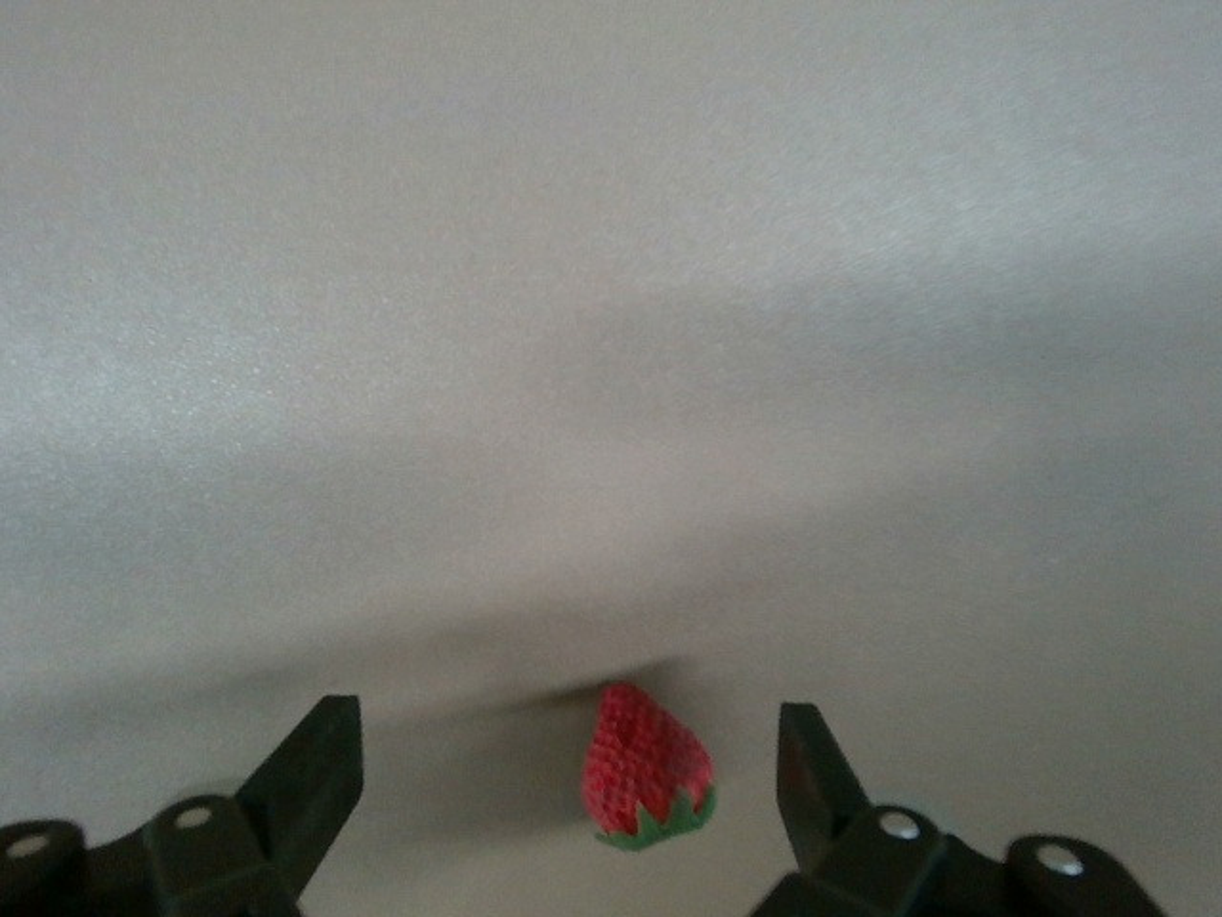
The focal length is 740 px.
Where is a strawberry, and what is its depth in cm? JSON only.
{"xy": [646, 778], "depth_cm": 16.5}
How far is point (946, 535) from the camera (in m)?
0.19
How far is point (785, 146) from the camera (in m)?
0.17
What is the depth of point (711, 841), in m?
0.20
